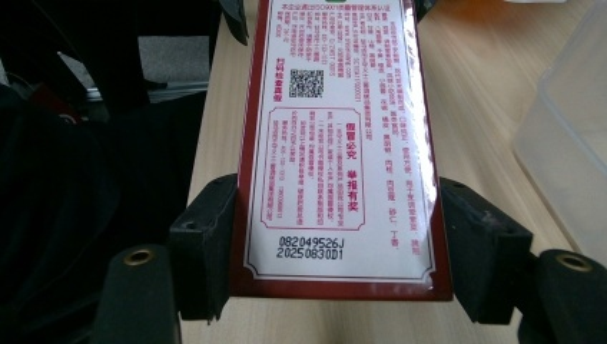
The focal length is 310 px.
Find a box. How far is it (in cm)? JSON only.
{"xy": [340, 231], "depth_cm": 7.7}
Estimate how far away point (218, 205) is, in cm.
7.4
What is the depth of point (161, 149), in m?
0.310
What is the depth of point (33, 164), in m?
0.237
